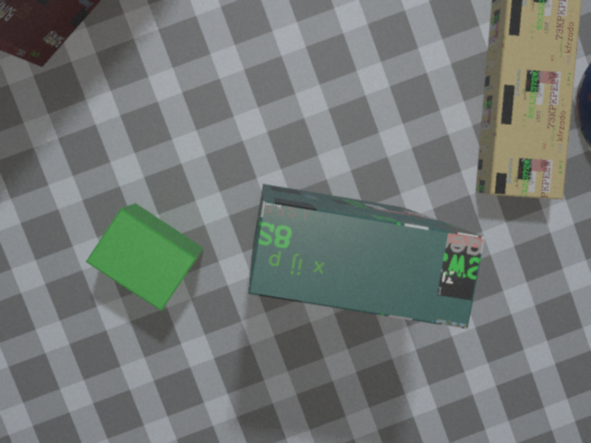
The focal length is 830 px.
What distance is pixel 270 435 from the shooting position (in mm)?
526

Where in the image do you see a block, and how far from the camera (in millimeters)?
(144, 255), 458 millimeters

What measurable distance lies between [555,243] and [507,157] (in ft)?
0.252

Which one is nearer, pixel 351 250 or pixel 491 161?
pixel 351 250

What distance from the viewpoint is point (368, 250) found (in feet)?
1.070

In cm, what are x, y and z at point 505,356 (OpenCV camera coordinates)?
(13.3, 8.6, 52.8)

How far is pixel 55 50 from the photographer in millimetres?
498

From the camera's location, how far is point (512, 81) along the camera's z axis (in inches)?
18.86

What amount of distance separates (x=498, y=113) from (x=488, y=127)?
1.7 centimetres

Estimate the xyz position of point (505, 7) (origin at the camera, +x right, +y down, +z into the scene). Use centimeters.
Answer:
(12.1, -12.3, 47.8)

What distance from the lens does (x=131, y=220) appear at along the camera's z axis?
1.495 feet

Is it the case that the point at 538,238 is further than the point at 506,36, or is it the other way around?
the point at 538,238

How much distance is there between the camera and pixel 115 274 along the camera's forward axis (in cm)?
45.8

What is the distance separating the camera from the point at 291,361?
52.2 centimetres

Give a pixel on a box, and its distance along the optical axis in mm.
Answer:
(363,257), 326 mm

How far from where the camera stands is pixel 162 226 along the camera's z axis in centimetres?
48.8

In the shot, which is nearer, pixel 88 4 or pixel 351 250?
pixel 351 250

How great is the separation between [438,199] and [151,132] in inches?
7.13

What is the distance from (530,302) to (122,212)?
25.9 centimetres
